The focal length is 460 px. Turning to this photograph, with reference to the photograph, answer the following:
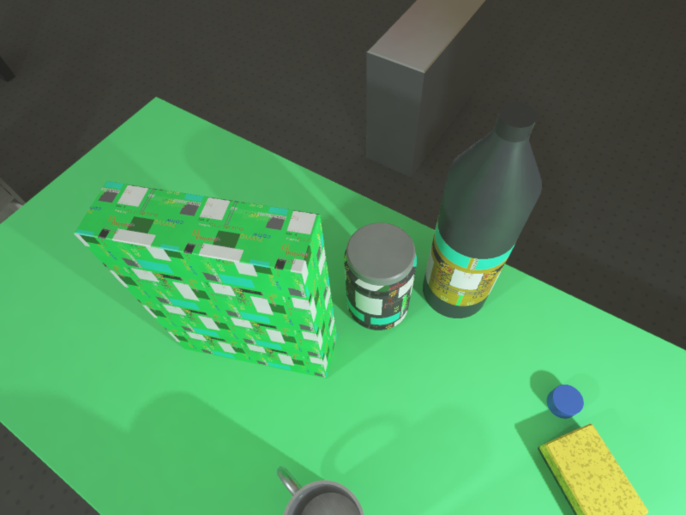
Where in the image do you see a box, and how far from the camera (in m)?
(220, 273), 0.382 m

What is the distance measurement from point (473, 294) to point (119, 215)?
39.6 cm

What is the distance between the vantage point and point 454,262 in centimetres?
50.8

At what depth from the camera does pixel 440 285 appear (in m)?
0.567

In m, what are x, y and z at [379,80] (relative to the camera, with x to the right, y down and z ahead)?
(0.115, -0.560, 1.453)

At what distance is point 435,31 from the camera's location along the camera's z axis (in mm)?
1432

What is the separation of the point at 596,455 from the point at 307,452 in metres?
0.320

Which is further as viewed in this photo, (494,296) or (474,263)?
(494,296)

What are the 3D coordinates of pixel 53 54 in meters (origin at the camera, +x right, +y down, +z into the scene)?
(-1.397, -0.979, 2.220)

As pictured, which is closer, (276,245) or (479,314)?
(276,245)

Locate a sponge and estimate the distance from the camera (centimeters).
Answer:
(590, 475), 49.0 centimeters

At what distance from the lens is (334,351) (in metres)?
0.602

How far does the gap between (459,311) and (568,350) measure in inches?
5.81

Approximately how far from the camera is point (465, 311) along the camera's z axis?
1.965 feet

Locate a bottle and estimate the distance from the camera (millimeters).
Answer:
(482, 214), 425 millimeters

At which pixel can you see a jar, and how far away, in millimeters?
(379, 275), 499 millimeters

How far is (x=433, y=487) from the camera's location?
51.5cm

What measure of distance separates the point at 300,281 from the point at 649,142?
1.922 m

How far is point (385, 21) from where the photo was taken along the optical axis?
2.253m

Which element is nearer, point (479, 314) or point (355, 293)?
point (355, 293)

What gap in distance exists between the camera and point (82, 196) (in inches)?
29.82
